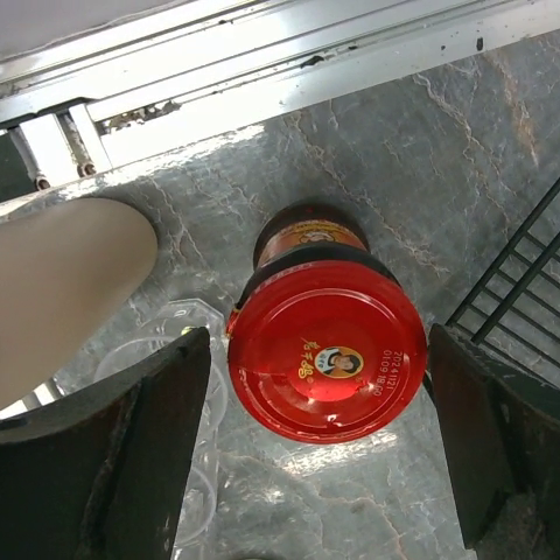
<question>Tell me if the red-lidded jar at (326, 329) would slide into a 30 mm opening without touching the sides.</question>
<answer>No</answer>
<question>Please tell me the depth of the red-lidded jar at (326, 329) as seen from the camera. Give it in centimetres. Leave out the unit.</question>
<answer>14.6</answer>
